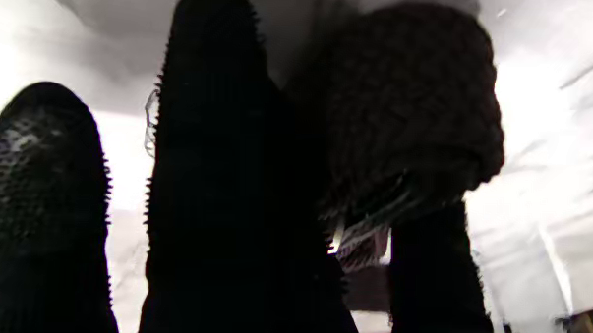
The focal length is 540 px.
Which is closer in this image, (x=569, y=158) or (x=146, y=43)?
(x=146, y=43)

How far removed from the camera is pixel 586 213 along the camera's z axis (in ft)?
1.067

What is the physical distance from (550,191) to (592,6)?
0.520 ft

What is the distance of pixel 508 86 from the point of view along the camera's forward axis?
0.165 m

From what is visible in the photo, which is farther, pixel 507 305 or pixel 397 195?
pixel 507 305

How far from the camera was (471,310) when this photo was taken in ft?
0.416

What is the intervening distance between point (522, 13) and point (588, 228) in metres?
0.288

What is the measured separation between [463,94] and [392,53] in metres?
0.016

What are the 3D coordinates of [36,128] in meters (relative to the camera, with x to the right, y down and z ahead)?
(-0.040, -0.006, 0.083)

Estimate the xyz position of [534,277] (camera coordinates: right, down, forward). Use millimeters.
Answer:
(226, 104, 513)

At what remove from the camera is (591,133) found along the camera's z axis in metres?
0.210

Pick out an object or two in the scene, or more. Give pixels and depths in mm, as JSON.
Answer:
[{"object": "woven roll", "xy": [406, 99], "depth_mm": 103}]

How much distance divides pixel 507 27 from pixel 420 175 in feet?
0.179

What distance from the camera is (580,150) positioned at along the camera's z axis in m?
0.227

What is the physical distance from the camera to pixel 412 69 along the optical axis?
0.104 m

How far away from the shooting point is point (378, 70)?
107 mm

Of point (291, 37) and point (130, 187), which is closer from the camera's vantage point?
point (291, 37)

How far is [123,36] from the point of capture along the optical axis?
11.7 cm
